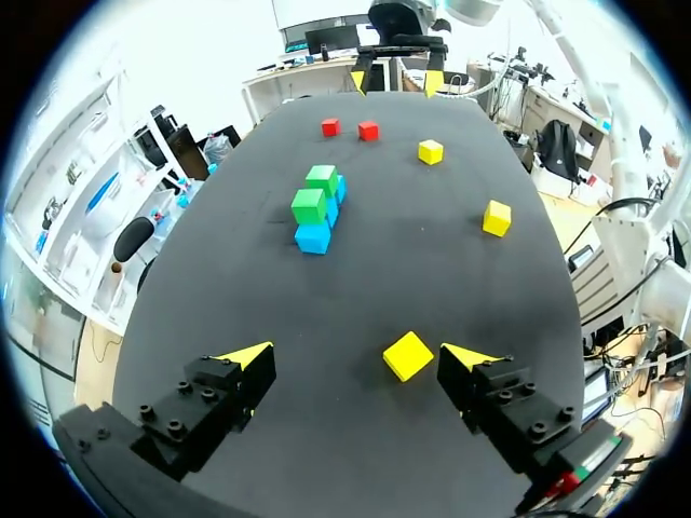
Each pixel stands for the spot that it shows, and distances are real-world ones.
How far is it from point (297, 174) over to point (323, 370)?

Roughly 31.8 centimetres.

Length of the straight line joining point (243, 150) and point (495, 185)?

Roughly 55.9 centimetres.

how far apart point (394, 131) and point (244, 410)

Roughly 50.9 centimetres.

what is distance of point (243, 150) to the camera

Roughly 47.1 centimetres.

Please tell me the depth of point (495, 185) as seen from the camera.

Roughly 30.7 centimetres.

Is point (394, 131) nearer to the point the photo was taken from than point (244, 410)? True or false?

False.

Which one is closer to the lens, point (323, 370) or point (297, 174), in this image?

Point (323, 370).

